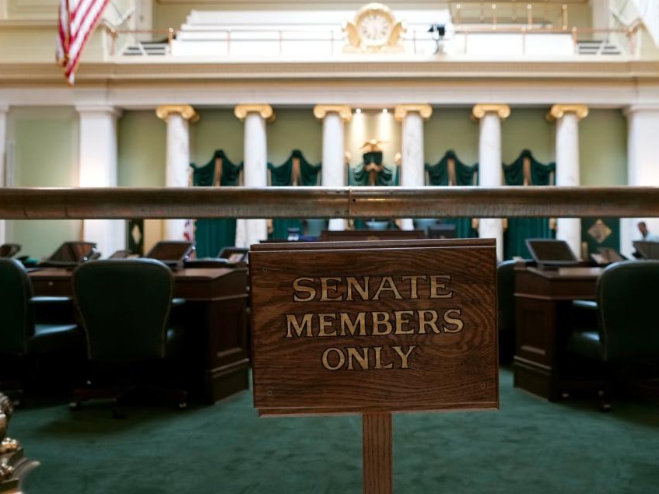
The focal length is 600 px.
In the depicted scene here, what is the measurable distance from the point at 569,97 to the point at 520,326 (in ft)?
40.2

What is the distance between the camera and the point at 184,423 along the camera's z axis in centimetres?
390

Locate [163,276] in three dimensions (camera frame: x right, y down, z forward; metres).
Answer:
(-1.11, 0.20, 4.07)

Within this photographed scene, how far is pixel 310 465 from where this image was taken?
2.89 m

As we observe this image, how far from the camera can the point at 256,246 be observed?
41.2 inches

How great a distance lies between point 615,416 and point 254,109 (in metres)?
13.4

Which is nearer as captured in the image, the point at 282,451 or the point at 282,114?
the point at 282,451

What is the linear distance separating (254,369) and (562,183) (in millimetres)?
15932

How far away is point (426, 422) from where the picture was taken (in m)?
3.64

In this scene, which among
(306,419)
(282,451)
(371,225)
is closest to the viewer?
(282,451)

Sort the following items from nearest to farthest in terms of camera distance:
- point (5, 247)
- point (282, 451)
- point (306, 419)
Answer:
point (282, 451), point (306, 419), point (5, 247)

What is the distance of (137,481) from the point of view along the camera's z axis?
2.77 metres

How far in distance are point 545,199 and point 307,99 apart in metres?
15.1

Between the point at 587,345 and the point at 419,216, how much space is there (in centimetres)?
356

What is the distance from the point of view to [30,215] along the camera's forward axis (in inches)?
45.7

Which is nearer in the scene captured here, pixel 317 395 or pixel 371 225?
pixel 317 395

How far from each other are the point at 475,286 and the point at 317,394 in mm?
339

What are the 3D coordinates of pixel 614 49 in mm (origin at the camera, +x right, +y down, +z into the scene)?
(7695, -5337, 15795)

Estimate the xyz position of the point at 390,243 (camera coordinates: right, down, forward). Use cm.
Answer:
(11, -1, 106)

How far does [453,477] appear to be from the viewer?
268 cm

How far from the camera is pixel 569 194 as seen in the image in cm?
112

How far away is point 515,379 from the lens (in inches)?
194

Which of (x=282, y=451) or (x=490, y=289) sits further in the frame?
(x=282, y=451)
